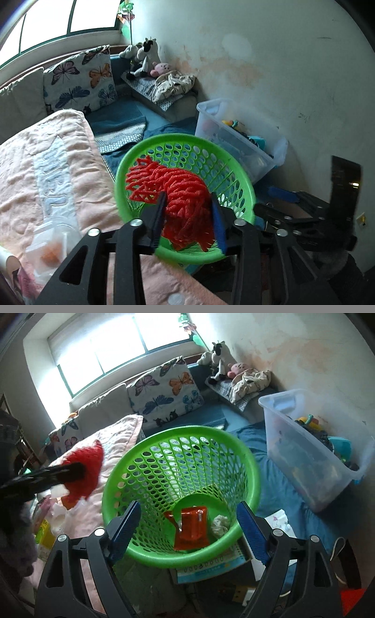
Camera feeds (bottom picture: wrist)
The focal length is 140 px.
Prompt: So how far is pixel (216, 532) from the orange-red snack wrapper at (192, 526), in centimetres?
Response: 6.8

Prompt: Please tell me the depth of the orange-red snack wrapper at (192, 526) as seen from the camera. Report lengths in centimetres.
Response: 30.5

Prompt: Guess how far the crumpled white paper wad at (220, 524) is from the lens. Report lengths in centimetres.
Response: 33.8

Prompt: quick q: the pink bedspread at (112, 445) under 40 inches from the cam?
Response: yes

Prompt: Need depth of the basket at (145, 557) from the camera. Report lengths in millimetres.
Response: 145

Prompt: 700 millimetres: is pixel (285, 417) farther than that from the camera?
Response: no

